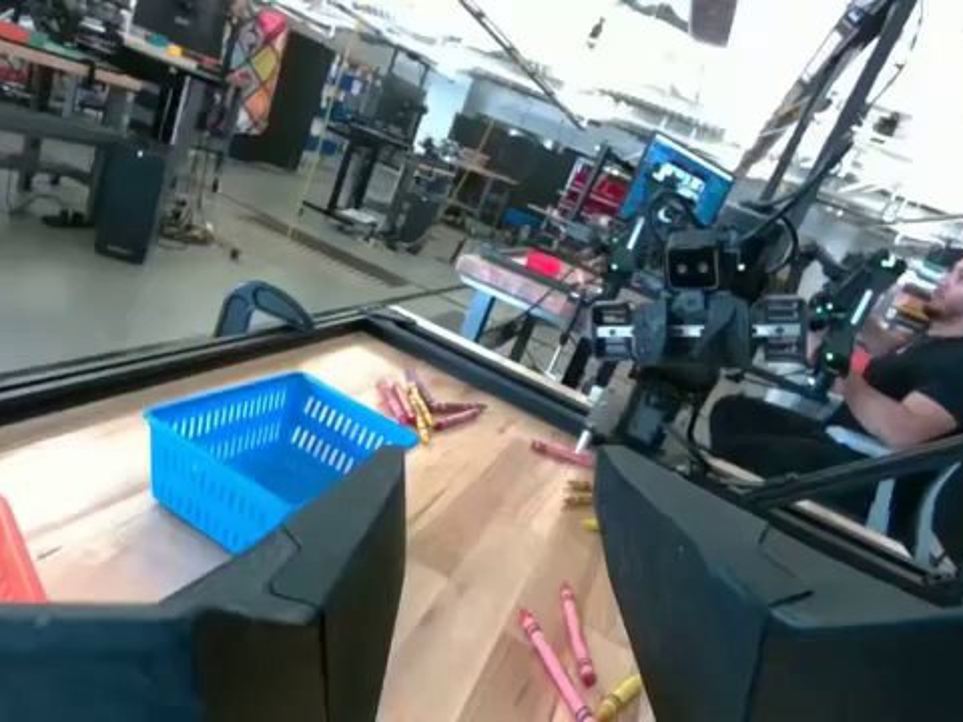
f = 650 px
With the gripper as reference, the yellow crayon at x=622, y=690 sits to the right.
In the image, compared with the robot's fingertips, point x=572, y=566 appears lower.
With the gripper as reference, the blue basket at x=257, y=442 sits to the left.
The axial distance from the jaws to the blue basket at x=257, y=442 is 32.2 centimetres.
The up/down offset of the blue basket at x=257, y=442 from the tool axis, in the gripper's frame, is 15.4 centimetres down.
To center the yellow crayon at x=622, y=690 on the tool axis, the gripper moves 8.7 centimetres to the right and 24.5 centimetres down.
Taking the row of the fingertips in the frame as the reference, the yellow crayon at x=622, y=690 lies below it.
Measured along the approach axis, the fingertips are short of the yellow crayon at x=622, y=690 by 18.8 centimetres.
